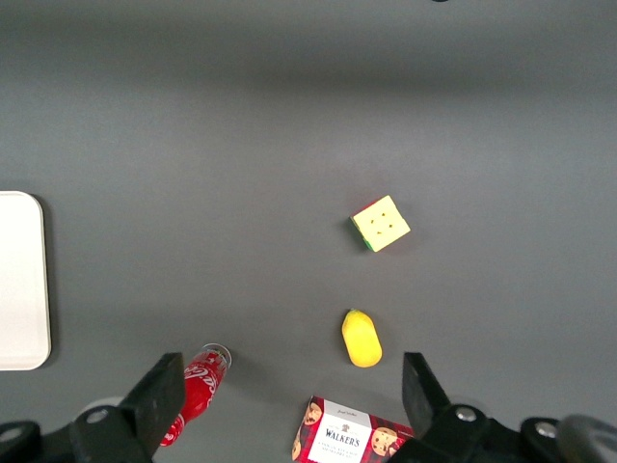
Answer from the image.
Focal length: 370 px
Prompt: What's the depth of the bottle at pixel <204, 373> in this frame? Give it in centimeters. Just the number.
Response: 47.4

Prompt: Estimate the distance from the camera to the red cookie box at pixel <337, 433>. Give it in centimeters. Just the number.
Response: 53.2

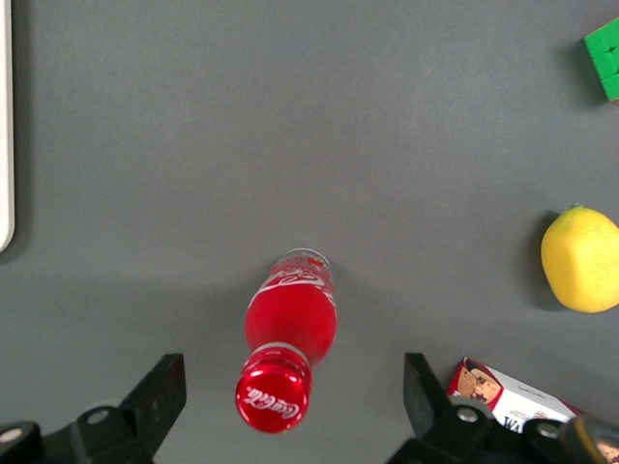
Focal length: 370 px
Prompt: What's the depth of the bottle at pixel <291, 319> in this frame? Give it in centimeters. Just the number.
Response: 18.3

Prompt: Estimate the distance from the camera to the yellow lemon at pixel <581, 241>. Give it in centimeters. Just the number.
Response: 27.4

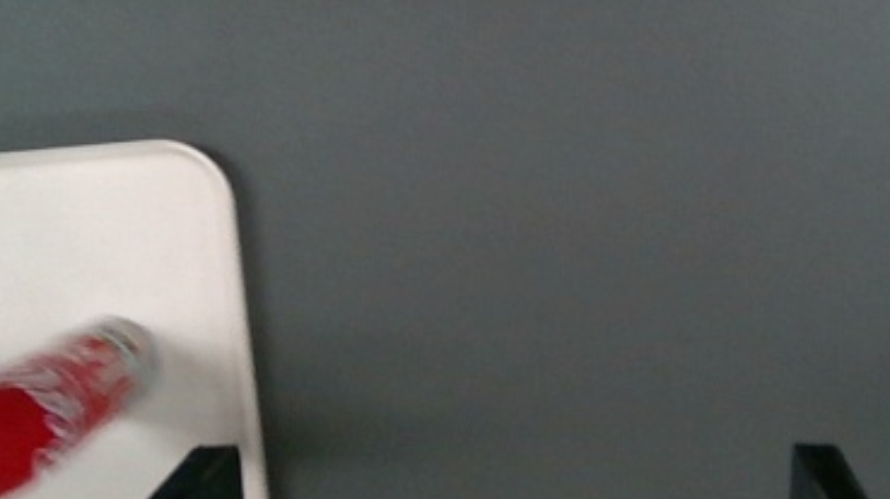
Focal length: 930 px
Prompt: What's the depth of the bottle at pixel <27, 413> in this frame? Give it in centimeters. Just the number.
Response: 38.5

